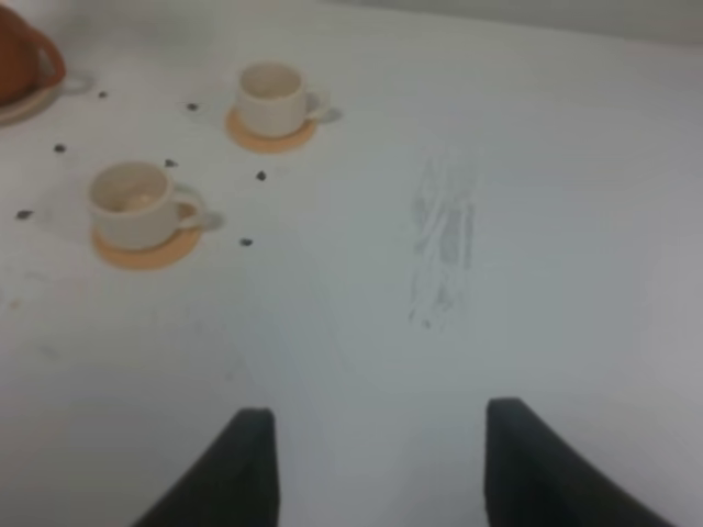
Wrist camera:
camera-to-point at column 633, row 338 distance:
43.5 cm
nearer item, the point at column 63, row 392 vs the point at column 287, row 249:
the point at column 63, row 392
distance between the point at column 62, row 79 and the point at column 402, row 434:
39.4 cm
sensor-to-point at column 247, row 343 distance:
41.8 cm
